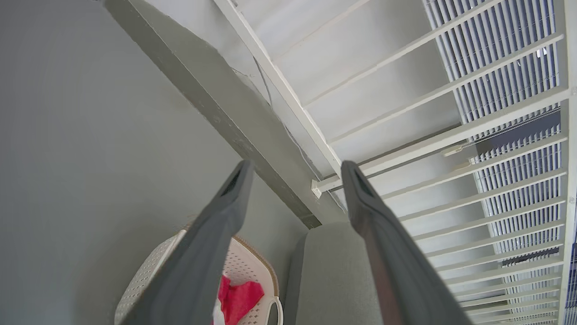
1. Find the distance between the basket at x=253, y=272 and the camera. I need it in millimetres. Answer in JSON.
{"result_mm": 550}
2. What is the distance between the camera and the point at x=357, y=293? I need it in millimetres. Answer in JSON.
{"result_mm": 552}
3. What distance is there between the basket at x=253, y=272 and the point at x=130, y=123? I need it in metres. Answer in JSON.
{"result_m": 0.465}
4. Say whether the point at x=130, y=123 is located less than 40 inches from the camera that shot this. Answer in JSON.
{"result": true}
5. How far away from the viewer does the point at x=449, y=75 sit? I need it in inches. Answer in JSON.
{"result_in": 28.3}
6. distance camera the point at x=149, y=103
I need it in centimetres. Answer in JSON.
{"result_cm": 58.5}
